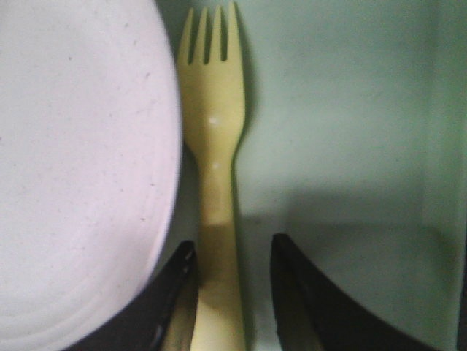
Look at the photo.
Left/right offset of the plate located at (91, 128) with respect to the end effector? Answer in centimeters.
left: 6
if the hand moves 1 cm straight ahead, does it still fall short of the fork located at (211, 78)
Yes
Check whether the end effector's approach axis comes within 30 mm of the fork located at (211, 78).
No
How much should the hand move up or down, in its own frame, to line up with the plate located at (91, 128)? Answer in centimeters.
up: 4
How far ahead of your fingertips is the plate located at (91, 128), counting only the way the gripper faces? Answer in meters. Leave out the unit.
0.04
